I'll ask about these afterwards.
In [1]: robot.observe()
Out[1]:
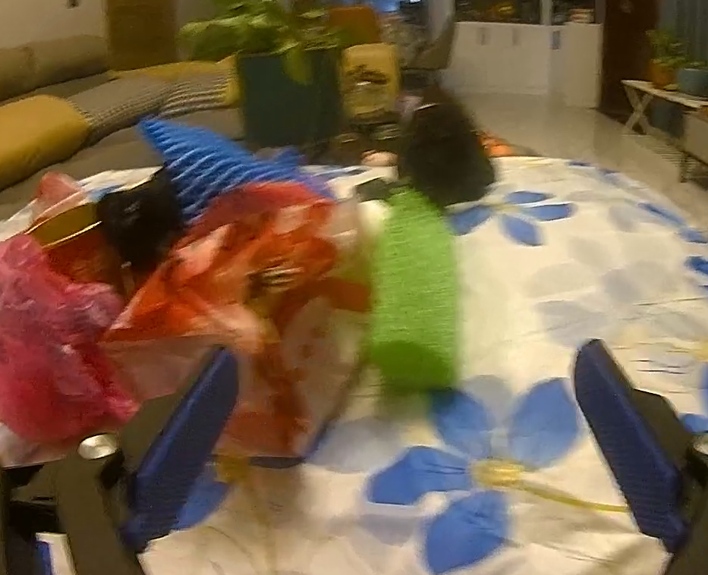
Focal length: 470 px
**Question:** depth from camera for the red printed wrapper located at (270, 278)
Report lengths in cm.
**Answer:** 20.4 cm

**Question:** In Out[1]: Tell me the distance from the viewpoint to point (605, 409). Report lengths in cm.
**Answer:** 8.8 cm

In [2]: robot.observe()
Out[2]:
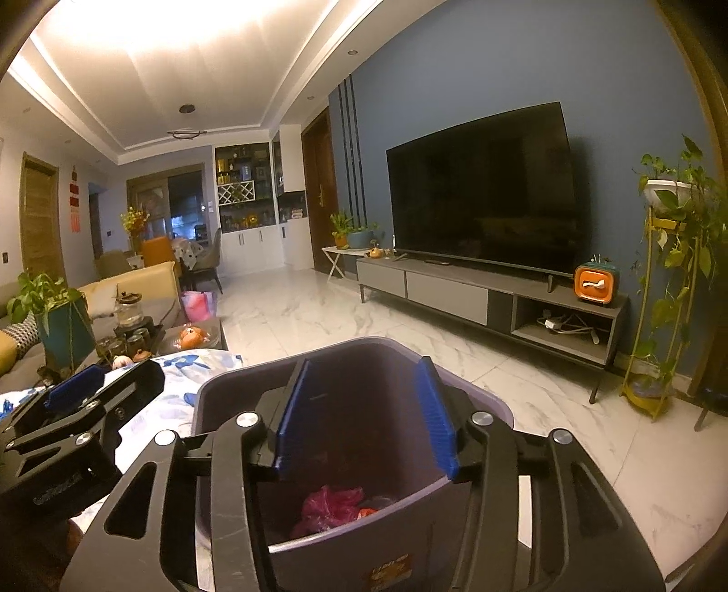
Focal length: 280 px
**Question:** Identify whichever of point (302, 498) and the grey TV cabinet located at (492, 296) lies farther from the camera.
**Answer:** the grey TV cabinet located at (492, 296)

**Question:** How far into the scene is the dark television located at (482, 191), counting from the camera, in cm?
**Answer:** 138.7 cm

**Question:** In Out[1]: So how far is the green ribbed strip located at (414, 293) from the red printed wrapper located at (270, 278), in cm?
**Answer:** 7.2 cm

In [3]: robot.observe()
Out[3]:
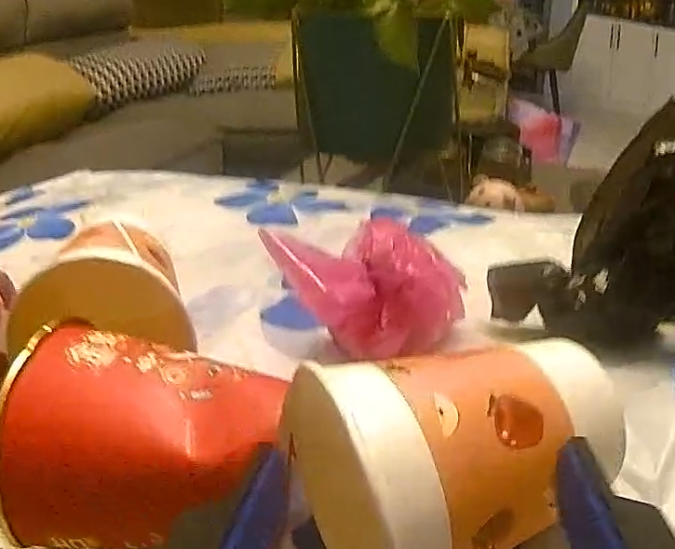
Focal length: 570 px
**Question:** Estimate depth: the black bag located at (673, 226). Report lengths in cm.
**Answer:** 20.2 cm

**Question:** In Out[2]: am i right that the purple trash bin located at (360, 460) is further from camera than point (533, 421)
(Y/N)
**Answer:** N

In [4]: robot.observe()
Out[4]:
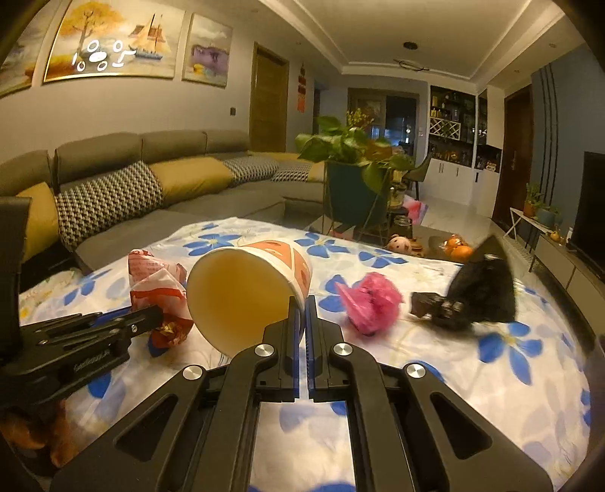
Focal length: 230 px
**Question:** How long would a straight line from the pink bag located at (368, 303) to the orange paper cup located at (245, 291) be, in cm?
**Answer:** 12.5 cm

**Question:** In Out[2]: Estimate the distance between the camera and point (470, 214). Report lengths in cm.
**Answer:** 151.1 cm

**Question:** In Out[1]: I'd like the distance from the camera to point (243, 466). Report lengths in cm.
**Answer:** 19.4 cm

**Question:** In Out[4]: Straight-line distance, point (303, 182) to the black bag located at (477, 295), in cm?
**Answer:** 185.1 cm

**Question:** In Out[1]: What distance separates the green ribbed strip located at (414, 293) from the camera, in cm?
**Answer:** 23.2 cm

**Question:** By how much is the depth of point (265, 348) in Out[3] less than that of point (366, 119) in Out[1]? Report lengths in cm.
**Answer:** 83.2 cm

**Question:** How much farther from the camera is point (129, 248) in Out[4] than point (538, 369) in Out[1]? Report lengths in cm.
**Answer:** 49.0 cm

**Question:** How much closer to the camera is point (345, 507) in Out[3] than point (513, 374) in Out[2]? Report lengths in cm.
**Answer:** 101.8 cm

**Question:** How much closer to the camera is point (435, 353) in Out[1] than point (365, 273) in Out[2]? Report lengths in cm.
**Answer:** 208.2 cm

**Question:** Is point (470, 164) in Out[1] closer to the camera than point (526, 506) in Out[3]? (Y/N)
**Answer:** N

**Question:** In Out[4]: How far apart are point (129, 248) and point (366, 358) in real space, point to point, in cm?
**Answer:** 90.8 cm

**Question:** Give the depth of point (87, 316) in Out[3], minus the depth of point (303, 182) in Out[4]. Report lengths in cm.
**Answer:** -174.4 cm

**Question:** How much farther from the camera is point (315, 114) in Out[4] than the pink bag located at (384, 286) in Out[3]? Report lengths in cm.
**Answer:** 402.9 cm

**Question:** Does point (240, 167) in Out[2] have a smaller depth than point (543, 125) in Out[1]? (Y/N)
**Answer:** N

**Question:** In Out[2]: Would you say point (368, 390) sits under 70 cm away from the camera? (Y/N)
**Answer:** Y

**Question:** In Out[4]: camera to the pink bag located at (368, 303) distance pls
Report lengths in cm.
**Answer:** 21.1 cm

